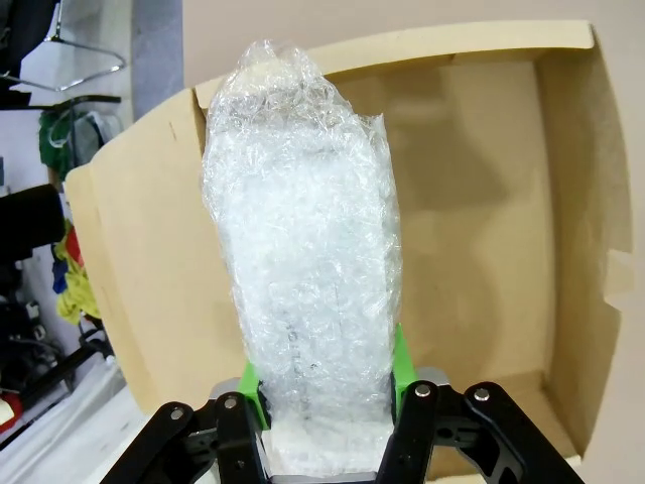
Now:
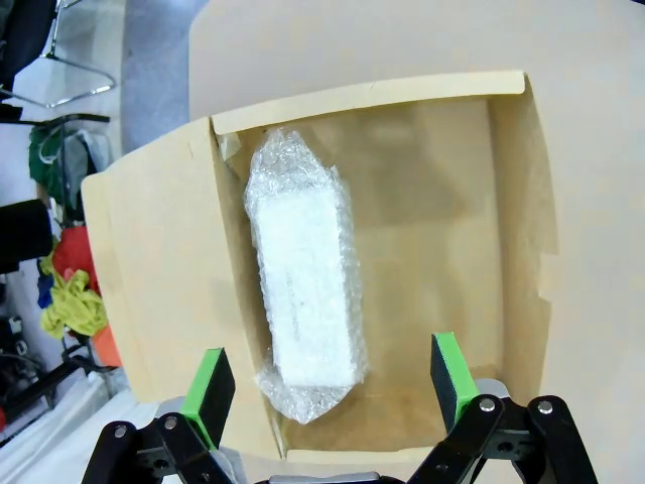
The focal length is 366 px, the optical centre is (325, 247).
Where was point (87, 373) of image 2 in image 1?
[105, 356]
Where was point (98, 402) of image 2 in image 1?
[116, 386]
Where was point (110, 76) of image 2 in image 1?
[119, 56]
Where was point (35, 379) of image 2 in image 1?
[54, 363]
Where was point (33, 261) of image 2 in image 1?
[47, 247]
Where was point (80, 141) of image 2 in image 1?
[90, 123]
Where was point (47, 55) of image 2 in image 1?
[53, 39]
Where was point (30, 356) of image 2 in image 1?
[48, 341]
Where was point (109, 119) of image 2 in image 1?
[120, 99]
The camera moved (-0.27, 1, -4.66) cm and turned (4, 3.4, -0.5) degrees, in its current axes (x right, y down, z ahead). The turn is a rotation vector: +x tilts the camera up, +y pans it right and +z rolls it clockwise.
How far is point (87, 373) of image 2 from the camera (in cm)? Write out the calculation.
Match in image 1: (105, 356)
Lens distortion: too large to triangulate
Estimated depth: about 150.0 cm
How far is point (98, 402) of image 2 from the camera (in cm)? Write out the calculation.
Match in image 1: (116, 386)
Lens distortion: too large to triangulate
Estimated depth: about 138.5 cm
